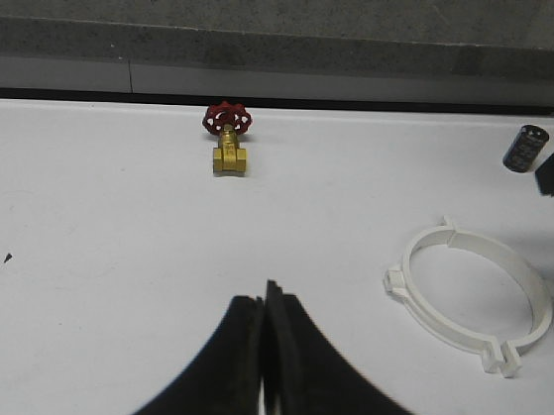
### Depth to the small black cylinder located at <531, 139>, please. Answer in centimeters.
That's 51.6 cm.

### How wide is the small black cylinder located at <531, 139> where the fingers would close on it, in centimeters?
Around 2.7 cm across.

